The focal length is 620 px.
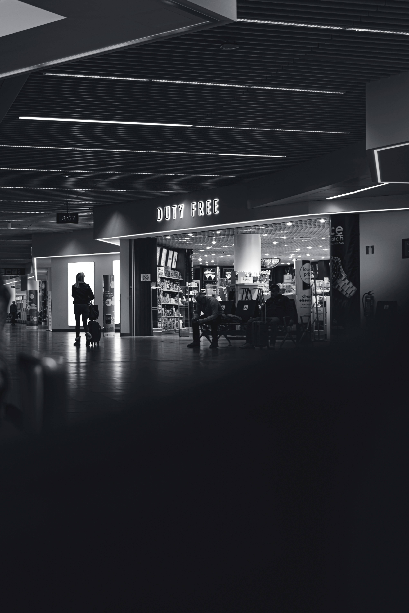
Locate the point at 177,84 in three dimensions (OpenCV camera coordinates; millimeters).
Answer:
(-376, -3043, 8461)

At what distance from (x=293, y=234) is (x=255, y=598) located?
19.3 metres

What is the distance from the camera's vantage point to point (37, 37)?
6.24 metres

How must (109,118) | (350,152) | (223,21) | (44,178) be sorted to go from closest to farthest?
1. (223,21)
2. (109,118)
3. (350,152)
4. (44,178)

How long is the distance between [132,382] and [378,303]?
260 centimetres

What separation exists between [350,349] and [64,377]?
2.70 ft

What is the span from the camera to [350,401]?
1123 mm

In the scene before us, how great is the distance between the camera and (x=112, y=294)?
75.9ft

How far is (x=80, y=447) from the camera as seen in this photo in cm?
337

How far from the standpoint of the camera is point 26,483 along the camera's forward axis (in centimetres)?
271

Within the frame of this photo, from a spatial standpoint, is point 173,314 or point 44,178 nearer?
point 44,178

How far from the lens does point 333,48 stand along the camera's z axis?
7340 millimetres

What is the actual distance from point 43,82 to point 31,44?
6.66ft

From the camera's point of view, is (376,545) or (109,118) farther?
(109,118)

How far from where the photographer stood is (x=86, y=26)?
588 centimetres

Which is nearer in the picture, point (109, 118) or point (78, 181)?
point (109, 118)

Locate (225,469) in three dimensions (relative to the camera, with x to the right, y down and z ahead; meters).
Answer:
(0.09, 0.71, 2.71)

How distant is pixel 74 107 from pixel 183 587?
8.87 metres

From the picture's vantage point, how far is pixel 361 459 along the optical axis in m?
1.21

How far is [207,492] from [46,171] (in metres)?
12.3

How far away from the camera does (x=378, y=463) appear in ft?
3.71

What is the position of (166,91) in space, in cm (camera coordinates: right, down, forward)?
(-54, -305, 877)

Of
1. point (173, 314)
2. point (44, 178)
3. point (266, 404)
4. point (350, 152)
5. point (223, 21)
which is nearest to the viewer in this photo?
point (266, 404)
